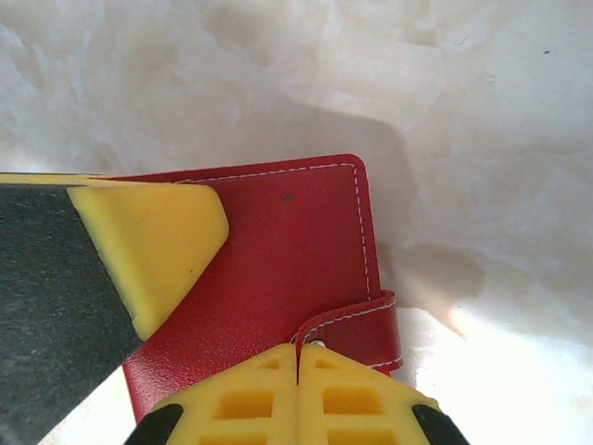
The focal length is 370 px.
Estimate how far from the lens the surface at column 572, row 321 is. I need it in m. Approximately 0.108m.
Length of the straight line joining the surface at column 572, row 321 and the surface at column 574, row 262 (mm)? Approximately 18mm.
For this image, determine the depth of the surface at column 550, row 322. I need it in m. Approximately 0.110m.
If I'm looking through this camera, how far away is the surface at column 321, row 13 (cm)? Approximately 12.3cm.
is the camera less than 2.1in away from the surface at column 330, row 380 No.
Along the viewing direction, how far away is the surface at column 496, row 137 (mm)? Approximately 109mm.
